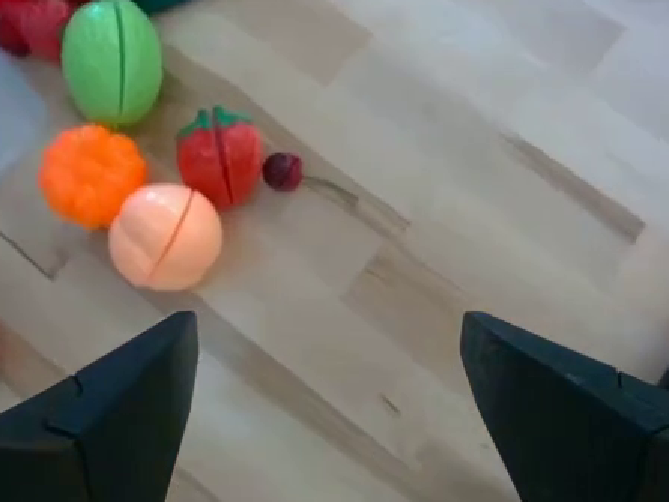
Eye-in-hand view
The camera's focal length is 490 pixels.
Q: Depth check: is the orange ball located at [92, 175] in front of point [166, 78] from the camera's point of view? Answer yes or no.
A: yes
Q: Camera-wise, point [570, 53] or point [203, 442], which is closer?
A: point [203, 442]
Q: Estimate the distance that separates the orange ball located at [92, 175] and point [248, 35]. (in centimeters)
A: approximately 12.1 cm
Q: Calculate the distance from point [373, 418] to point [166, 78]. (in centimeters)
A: approximately 21.7 cm
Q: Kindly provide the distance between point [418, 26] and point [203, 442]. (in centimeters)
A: approximately 25.5 cm
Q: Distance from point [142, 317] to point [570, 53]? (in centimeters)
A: approximately 27.6 cm
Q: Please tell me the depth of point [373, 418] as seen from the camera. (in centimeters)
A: approximately 24.9 cm
